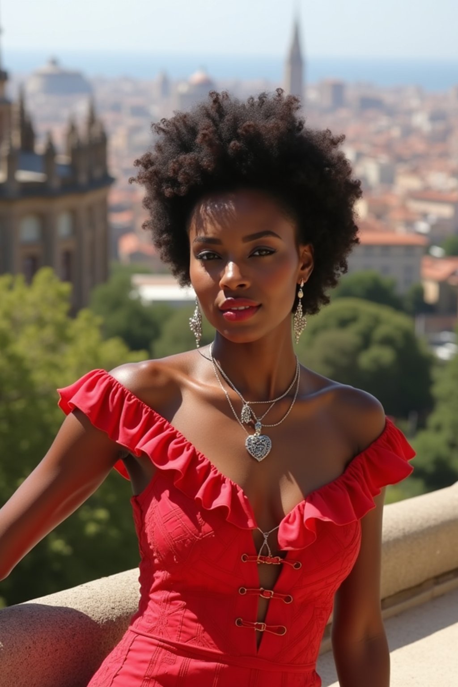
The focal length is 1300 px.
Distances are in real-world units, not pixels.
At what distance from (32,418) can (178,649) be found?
16798 millimetres

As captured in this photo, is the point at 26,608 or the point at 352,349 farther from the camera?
the point at 352,349

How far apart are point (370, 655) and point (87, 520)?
15.6 meters

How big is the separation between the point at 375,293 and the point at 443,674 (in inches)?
2436

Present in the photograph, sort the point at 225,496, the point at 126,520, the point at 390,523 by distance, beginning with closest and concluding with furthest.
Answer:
the point at 225,496, the point at 390,523, the point at 126,520

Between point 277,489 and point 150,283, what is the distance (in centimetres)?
7516

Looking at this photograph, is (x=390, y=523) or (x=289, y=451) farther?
(x=390, y=523)

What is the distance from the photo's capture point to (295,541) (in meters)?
2.69

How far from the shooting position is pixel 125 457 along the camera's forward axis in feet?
9.23

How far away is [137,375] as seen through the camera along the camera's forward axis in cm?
283

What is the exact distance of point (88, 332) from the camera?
81.4 ft

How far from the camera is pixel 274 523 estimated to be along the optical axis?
2762 mm

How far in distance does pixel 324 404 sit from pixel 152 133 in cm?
73

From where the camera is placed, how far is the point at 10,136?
148 feet

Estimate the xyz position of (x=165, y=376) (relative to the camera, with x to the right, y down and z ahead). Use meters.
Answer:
(-0.14, 0.07, 2.87)

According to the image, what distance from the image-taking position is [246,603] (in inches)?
106

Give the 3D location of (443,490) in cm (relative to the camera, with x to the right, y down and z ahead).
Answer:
(75, 52, 459)

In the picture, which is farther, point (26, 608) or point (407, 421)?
point (407, 421)

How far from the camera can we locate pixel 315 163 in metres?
2.88

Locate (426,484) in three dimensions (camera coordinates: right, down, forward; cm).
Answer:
(591, 420, 3891)

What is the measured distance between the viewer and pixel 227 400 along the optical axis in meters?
2.86

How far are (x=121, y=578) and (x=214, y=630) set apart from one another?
80 centimetres

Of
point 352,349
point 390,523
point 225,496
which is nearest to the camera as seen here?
point 225,496
